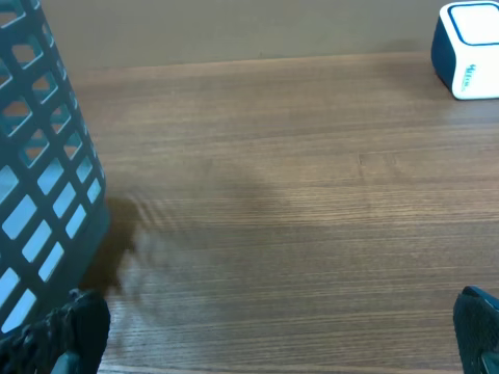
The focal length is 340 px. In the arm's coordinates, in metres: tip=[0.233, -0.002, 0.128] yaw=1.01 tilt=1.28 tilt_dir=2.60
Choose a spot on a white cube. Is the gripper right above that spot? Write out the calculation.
White cube: pixel (480, 56)
Going straight down, the gripper lands: below the picture
Gap right in the picture: about 0.237 m
Gap up in the picture: about 0.365 m
Picture right, in the arm's axes = (cos(yaw), sin(yaw)) = (cos(1.01), sin(1.01)) = (0.532, 0.847)
Picture up, in the arm's axes = (-sin(yaw), cos(yaw)) = (-0.847, 0.532)
Move = gap right * picture right + gap up * picture up = 0.237 * (0.532, 0.847) + 0.365 * (-0.847, 0.532) = (-0.183, 0.395) m
Target = tip + move = (0.233, -0.002) + (-0.183, 0.395) = (0.050, 0.393) m
Length of the move = sqrt((-0.183)^2 + 0.395^2) = 0.435 m
Lined up (within 0.02 m)? 0.435 >= 0.02, so no
